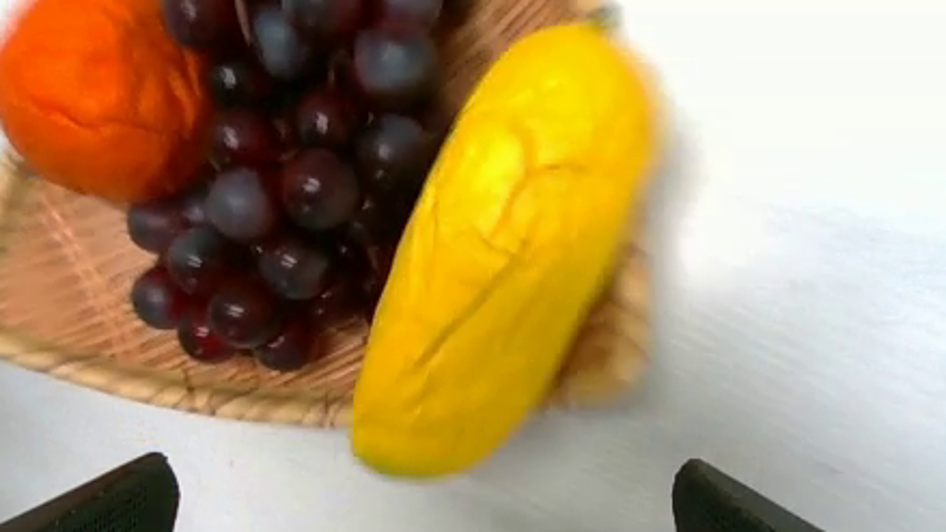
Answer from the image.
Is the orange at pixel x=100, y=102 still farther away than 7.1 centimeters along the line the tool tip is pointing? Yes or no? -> Yes
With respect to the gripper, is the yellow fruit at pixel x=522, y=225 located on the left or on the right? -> right
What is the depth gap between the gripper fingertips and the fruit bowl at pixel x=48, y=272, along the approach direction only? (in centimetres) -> 12.9
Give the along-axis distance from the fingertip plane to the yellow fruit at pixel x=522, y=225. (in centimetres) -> 5.6
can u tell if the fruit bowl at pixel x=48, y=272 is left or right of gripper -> left
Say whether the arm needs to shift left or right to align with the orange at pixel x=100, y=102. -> left
